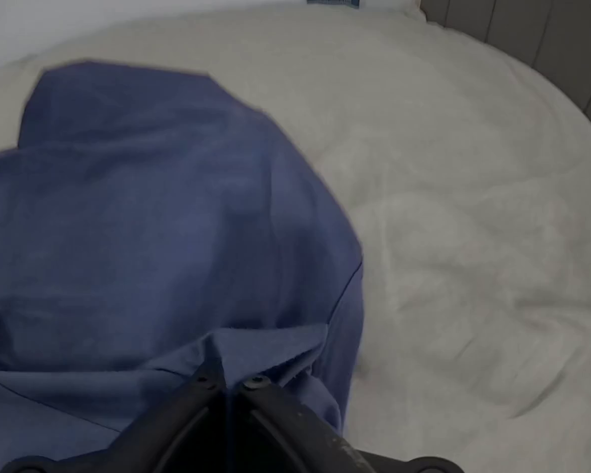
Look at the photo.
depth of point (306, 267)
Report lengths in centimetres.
13.5 centimeters.
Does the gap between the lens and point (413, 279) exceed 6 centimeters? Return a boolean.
True
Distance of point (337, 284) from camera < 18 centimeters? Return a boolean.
True
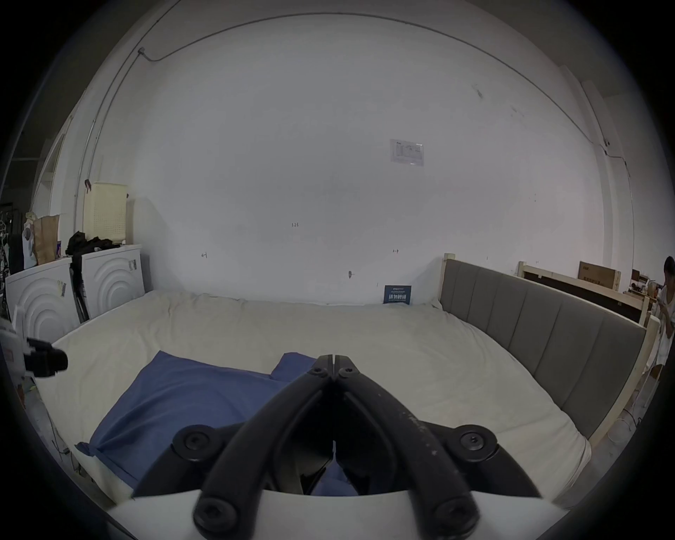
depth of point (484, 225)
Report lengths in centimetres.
116.2 centimeters.
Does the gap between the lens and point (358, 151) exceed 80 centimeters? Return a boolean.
True
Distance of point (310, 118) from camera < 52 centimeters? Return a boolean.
False
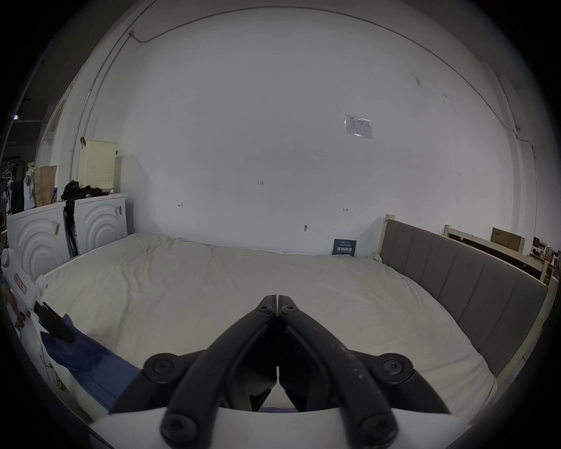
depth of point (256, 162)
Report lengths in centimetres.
108.3 centimeters.
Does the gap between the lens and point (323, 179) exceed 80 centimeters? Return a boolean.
True
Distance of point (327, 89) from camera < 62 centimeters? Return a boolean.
False
